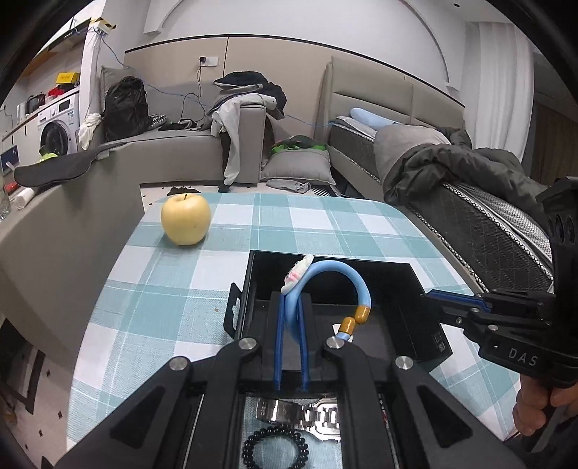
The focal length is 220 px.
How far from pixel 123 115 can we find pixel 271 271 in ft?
4.941

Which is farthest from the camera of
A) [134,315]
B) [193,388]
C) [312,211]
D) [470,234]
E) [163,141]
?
[163,141]

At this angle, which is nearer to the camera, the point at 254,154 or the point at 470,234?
the point at 470,234

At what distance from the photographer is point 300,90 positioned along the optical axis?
1.549 metres

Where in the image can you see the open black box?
[429, 320]

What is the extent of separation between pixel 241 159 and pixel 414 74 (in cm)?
201.2

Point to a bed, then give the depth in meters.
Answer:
(469, 201), 0.514 meters

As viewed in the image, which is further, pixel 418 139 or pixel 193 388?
pixel 418 139

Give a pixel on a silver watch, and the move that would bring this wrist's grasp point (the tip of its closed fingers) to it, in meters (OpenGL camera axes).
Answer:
(307, 414), offset (0.015, -0.098, -0.008)

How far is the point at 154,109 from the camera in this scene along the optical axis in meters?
1.259

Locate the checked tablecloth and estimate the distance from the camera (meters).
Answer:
[325, 220], 0.418 meters

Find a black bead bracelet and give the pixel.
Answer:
[274, 448]

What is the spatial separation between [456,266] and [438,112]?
2126 millimetres

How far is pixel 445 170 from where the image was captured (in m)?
0.579

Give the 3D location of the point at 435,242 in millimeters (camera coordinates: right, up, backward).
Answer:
(517, 15, -666)

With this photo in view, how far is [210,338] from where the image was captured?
0.199 metres

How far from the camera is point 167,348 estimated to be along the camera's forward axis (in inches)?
7.05

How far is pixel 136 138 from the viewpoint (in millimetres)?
1011

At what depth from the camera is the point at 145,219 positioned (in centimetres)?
34.5

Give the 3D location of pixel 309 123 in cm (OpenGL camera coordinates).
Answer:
(18.2, 106.7, -172.5)

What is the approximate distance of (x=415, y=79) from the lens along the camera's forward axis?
1469mm

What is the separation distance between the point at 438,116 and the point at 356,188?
5.375ft

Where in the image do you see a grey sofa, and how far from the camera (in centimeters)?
[180, 152], 107.6 centimeters
